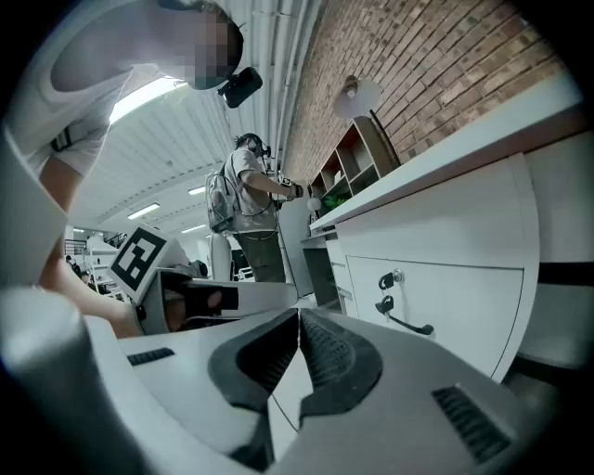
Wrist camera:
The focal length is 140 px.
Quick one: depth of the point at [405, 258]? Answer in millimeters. Somewhere near 154 mm.
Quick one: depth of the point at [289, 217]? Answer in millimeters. Somewhere near 1682 mm.
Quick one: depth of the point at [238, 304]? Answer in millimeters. Somewhere near 108 mm.
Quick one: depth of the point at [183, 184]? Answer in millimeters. Somewhere near 2600 mm.
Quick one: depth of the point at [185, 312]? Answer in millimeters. Somewhere near 97 mm.
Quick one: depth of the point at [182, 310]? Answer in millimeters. Somewhere near 97 mm.
